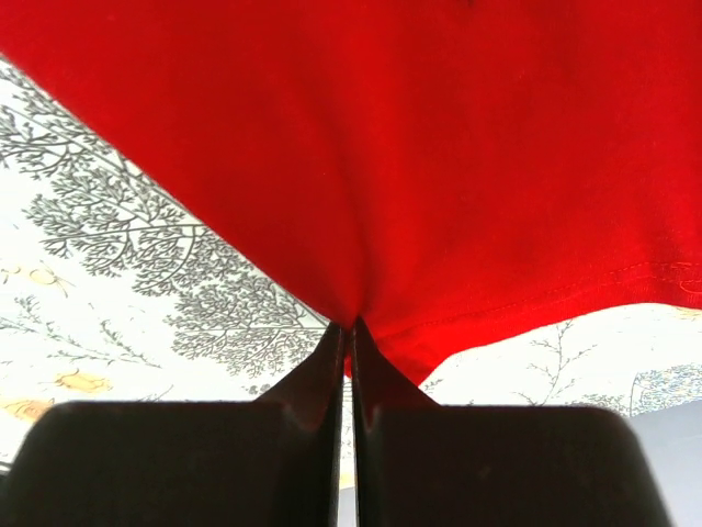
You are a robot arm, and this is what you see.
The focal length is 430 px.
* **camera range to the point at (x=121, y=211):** 4.5 inches
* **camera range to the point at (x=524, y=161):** 4.4 inches
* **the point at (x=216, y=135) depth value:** 4.0 inches
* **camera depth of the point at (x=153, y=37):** 3.3 inches
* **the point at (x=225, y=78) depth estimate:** 3.6 inches
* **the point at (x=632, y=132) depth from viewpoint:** 4.3 inches
